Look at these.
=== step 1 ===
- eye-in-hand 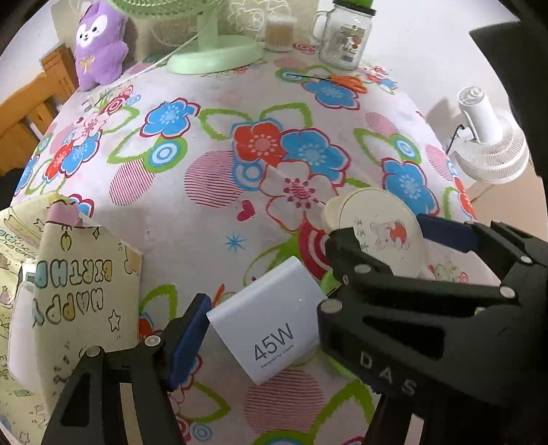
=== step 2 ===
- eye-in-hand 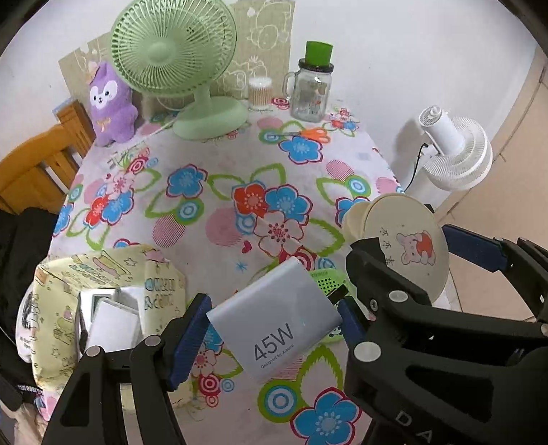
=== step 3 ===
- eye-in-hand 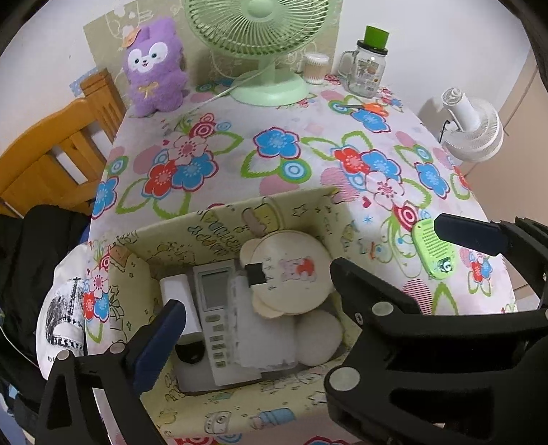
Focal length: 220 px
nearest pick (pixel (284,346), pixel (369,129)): pixel (284,346)
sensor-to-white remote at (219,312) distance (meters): 0.186
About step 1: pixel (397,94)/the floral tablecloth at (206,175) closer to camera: floral tablecloth at (206,175)
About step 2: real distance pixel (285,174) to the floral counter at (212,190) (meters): 0.121
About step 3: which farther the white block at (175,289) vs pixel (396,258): pixel (396,258)
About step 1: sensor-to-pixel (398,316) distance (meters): 0.056
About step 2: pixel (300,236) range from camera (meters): 0.300
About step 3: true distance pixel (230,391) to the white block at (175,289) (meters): 0.103
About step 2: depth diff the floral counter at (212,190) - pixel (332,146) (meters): -0.075
